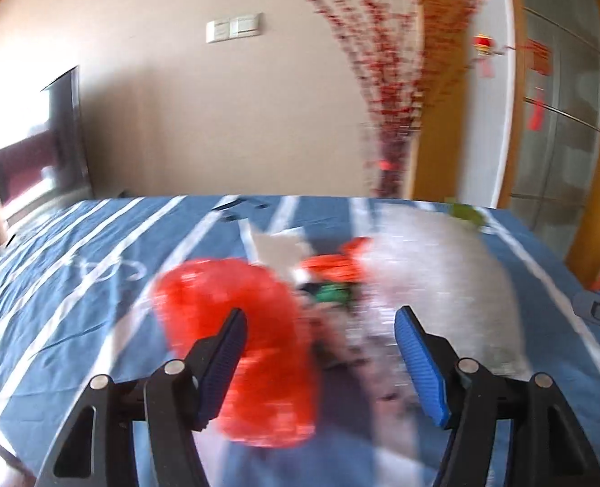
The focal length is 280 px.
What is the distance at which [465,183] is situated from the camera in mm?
855

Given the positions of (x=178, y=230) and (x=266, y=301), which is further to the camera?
(x=178, y=230)

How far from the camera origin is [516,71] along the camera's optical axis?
59.4cm

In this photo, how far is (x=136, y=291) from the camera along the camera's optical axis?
0.30 m

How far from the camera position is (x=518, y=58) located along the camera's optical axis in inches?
22.26

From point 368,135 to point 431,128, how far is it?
0.21 metres

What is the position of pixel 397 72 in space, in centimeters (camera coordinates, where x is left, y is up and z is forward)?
(-18.2, 33.2, 44.0)

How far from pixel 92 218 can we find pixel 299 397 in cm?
64.8

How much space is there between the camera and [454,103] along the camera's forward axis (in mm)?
708

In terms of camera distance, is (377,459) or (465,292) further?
(465,292)

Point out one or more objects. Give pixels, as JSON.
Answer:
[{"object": "large clear white bag", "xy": [437, 279]}, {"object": "blue striped table", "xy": [75, 292]}, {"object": "TV", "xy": [39, 161]}, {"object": "crumpled red plastic bag", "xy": [252, 347]}]

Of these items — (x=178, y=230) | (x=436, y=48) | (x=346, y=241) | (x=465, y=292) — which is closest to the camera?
(x=465, y=292)

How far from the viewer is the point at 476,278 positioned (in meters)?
0.19

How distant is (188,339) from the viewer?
0.548 ft

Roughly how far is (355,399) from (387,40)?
538 mm

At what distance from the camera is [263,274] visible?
209mm

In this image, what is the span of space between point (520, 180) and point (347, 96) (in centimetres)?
102.2

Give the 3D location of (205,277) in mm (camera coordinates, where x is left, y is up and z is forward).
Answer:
(68, -24, 190)
